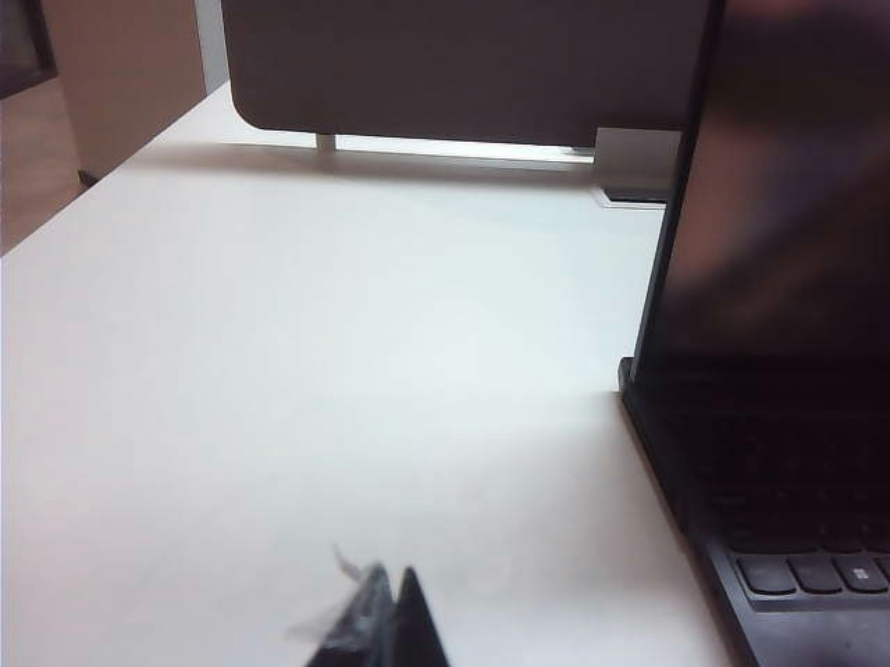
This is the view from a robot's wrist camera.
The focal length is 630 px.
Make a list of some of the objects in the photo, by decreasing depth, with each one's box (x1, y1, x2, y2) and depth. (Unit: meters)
- dark desk divider panel: [222, 0, 708, 147], 0.698 m
- black laptop: [620, 0, 890, 667], 0.351 m

